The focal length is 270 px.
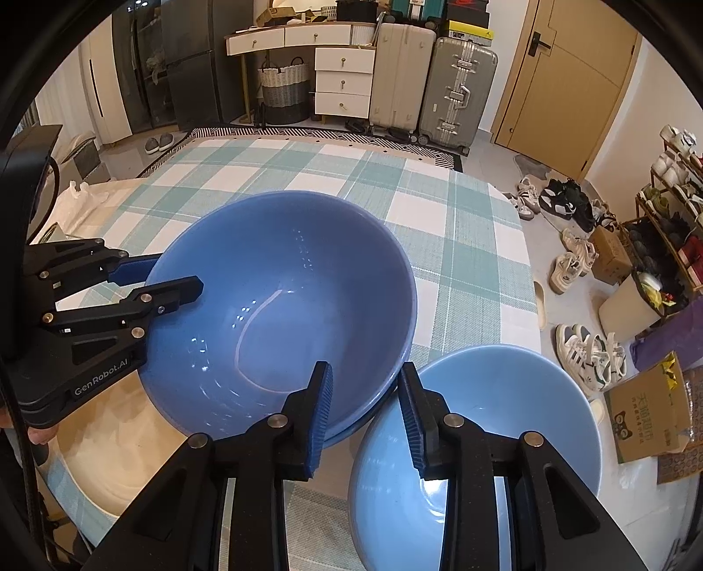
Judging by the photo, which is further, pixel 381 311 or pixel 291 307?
pixel 291 307

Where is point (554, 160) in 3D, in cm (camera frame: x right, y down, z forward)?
(172.9, -129.5, 171.1)

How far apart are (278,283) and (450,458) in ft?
0.619

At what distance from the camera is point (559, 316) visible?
90.9 centimetres

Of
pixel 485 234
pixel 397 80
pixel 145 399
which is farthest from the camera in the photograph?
pixel 397 80

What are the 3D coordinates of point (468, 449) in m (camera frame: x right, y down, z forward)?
(0.030, 0.042, 0.064)

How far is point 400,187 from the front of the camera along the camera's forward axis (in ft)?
1.308

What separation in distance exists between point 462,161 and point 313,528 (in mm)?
1889

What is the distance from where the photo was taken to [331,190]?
0.381 meters

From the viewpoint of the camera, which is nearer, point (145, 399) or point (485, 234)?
point (145, 399)

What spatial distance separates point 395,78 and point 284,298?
1734mm

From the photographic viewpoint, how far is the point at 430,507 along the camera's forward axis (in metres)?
0.166

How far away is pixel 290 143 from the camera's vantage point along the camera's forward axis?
0.468 m

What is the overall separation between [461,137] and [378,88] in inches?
25.07

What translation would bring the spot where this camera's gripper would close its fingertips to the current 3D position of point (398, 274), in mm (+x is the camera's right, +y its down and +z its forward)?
(20, -54, 31)

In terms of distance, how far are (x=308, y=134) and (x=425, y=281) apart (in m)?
1.701

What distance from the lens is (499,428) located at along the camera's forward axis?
0.182m

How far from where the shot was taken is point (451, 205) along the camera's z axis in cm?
38.6

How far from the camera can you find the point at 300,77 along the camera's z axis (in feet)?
4.467

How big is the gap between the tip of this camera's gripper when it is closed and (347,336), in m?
0.065

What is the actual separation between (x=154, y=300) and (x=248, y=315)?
0.086 m

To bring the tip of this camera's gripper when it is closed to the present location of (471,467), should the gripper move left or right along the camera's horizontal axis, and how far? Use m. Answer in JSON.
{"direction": "right", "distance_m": 0.028}

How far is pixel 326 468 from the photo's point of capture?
7.66 inches

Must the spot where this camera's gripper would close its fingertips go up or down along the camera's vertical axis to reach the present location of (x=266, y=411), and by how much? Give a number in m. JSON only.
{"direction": "down", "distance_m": 0.037}

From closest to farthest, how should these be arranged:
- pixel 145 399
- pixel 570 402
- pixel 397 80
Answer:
pixel 570 402
pixel 145 399
pixel 397 80

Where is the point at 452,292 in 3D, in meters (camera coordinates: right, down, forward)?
(0.104, -0.013, 0.299)

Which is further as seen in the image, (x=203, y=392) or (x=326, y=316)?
(x=326, y=316)
